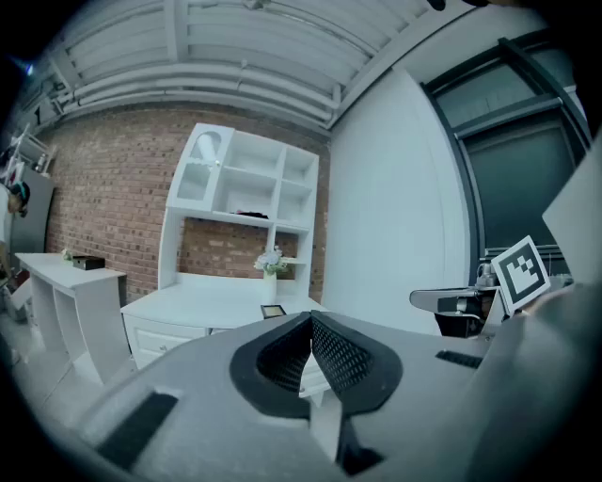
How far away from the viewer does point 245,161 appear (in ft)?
3.53

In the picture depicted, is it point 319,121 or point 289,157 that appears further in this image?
point 319,121

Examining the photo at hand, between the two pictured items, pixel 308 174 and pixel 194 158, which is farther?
pixel 308 174

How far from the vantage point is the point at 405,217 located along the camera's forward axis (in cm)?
69.2

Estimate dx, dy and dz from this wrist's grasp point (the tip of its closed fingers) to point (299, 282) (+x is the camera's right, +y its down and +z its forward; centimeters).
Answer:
(-4.1, 27.4, 98.2)

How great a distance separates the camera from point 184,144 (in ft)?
3.09

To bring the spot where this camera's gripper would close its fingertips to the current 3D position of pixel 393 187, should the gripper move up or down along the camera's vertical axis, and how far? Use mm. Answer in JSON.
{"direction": "up", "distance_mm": 391}

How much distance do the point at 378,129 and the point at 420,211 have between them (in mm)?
776

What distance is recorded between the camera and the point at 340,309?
42.43 inches

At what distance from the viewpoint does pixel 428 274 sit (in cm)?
54.5

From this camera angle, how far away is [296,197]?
4.019 ft

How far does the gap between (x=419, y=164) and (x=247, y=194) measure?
1.20 m

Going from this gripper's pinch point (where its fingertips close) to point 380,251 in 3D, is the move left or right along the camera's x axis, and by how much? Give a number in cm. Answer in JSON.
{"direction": "right", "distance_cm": 47.5}

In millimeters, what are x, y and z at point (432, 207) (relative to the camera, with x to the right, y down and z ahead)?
(638, -168, 555)

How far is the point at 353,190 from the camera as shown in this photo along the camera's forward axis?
112.7 centimetres

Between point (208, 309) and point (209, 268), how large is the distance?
53.1 cm

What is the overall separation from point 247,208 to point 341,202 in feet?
2.69

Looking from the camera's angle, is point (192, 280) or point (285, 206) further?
point (285, 206)

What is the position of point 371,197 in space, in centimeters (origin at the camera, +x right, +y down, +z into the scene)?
(48.4, -31.9, 94.4)

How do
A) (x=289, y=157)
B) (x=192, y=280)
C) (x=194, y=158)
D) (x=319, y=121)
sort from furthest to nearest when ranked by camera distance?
(x=319, y=121) > (x=289, y=157) > (x=192, y=280) > (x=194, y=158)

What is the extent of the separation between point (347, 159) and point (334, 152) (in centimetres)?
32.0

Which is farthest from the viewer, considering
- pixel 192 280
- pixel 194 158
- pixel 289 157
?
pixel 289 157

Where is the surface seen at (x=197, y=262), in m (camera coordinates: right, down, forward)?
(-0.835, 0.163, 0.954)

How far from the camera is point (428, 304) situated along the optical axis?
15.0 centimetres

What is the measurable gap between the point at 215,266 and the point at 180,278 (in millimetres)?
285

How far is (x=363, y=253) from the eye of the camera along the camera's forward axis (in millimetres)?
958

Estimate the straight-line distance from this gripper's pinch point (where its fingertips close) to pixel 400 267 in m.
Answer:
0.79
